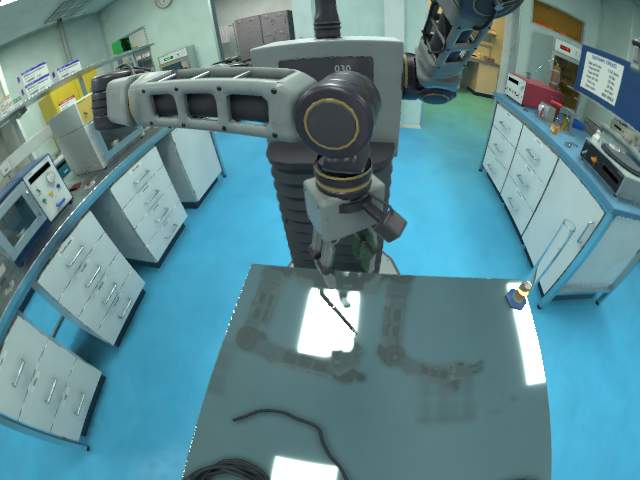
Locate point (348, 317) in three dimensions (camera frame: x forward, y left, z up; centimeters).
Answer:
(53.6, -6.0, -16.3)

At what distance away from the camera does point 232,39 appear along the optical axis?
15.963ft

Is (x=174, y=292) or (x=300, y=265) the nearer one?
(x=300, y=265)

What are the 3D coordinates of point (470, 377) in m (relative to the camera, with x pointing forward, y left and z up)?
(0.409, -0.294, -0.269)

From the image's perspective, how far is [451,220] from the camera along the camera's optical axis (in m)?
1.845

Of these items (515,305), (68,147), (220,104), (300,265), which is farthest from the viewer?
(68,147)

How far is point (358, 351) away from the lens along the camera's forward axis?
0.482 m

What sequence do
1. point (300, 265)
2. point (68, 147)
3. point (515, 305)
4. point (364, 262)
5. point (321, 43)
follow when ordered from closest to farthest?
point (364, 262), point (321, 43), point (515, 305), point (300, 265), point (68, 147)

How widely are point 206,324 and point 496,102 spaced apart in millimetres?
2855

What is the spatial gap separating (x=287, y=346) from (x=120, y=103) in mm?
511

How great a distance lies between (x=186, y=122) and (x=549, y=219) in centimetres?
182.0

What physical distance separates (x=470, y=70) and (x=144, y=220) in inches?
257.44

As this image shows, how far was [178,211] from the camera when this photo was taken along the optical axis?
72.67 inches

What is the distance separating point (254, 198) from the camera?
2222 mm

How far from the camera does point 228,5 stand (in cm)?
418.9

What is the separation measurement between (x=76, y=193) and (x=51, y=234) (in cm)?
35.9

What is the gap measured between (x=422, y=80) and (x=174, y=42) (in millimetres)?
3883

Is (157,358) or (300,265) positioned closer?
(300,265)

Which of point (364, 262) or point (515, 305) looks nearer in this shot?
point (364, 262)

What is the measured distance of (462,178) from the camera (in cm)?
222.8

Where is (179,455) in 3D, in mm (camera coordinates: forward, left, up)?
(863, 697, -1068)

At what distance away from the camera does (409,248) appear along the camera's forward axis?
5.551 feet

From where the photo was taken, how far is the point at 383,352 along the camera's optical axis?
0.474 m
